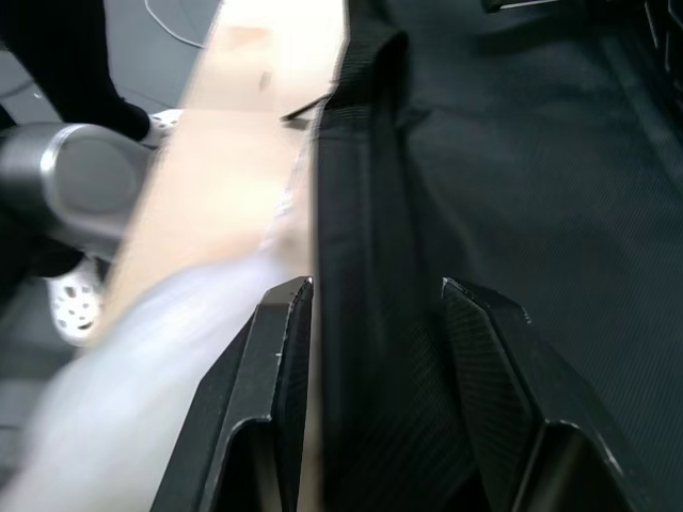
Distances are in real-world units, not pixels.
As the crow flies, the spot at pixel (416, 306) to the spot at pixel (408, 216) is 0.027 metres.
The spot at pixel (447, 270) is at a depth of 0.109 metres.
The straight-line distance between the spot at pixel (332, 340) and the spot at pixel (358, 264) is 0.022 metres.
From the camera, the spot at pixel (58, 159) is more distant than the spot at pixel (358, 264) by 0.158 metres.
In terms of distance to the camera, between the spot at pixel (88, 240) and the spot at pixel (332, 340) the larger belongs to the spot at pixel (88, 240).
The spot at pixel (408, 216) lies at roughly 0.117 metres from the camera.
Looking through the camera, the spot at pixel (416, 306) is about 0.103 metres away.
